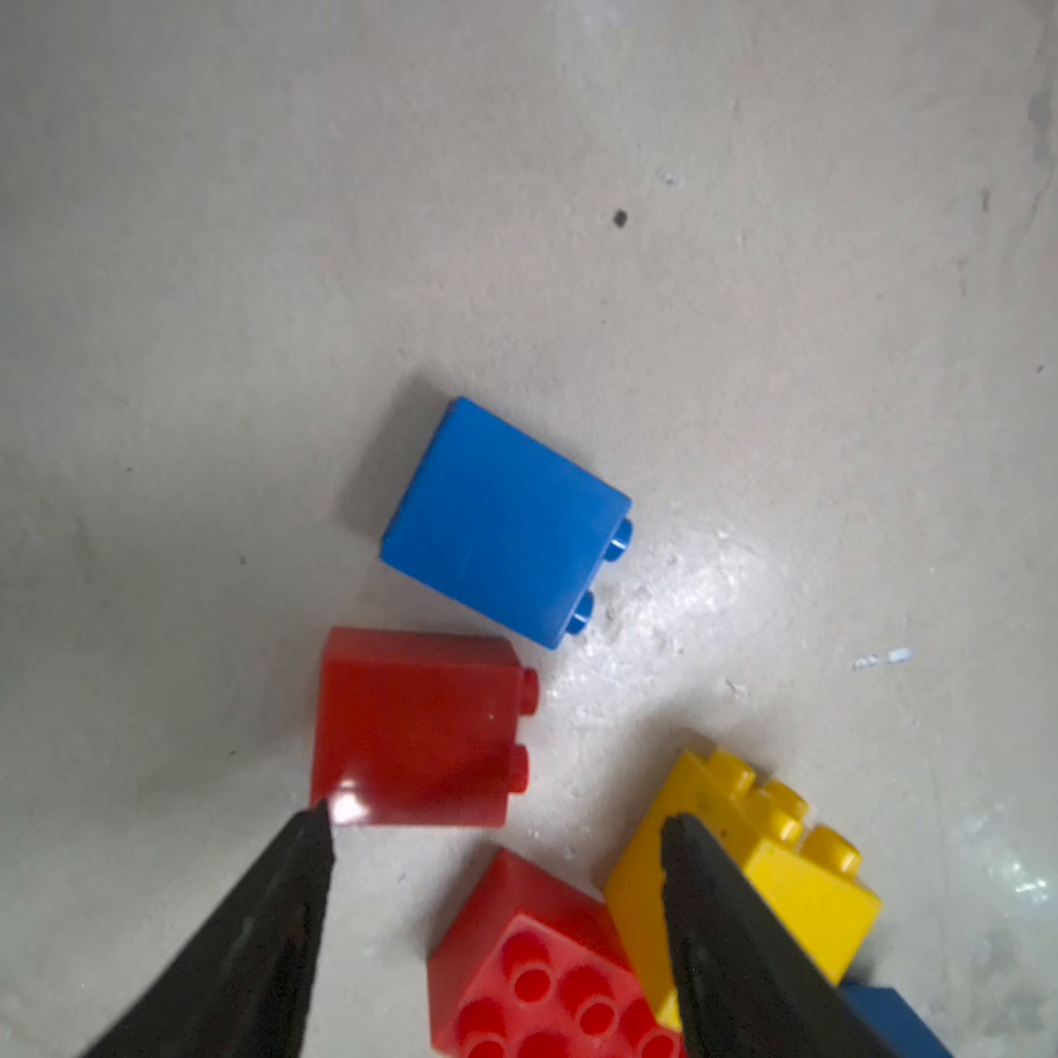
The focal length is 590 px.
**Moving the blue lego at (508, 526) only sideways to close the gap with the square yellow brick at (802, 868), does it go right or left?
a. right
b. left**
a

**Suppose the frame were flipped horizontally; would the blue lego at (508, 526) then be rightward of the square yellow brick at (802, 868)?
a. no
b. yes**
b

